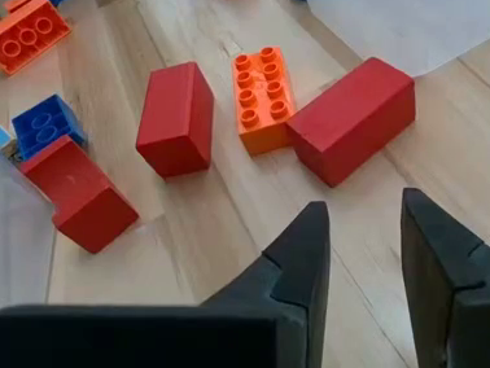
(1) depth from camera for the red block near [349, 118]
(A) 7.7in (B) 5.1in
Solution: (A)
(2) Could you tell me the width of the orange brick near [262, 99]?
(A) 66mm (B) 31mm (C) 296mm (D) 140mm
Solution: (B)
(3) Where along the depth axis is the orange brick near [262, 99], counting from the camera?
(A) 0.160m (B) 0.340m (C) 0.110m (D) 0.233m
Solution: (D)
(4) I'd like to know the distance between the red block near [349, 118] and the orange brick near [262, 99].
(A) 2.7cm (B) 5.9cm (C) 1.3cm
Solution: (B)
